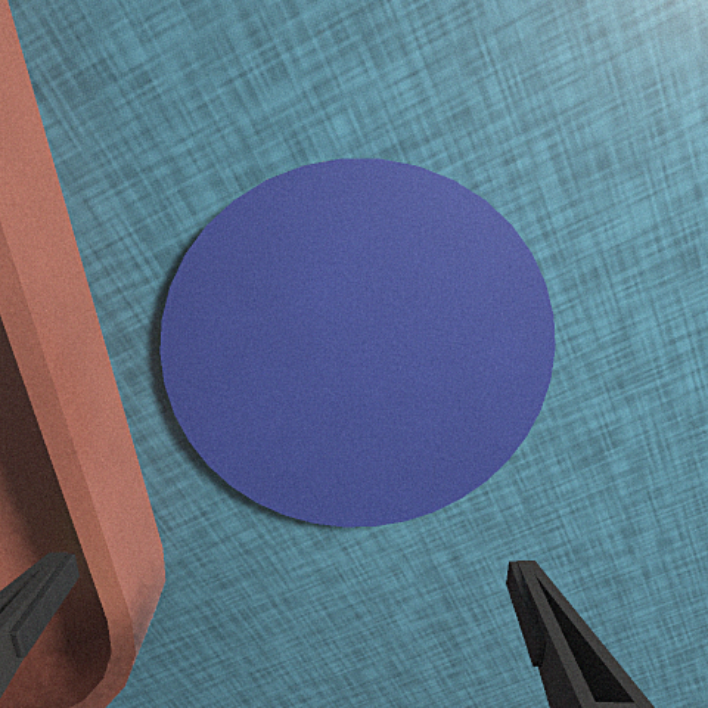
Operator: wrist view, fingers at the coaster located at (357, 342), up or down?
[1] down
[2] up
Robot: 2
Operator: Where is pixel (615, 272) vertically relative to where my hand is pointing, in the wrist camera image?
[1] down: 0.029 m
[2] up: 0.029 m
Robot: 2
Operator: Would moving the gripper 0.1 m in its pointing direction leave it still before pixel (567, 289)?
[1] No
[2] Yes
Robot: 1
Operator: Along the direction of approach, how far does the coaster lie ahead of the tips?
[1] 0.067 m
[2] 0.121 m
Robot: 1
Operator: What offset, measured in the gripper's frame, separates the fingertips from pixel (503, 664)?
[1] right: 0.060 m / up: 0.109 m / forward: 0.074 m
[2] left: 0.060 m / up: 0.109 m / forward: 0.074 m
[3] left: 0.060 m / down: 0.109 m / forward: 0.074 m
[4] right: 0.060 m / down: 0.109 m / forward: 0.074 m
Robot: 4
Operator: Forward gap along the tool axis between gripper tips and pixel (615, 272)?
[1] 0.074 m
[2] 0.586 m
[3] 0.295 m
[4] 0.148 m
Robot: 1
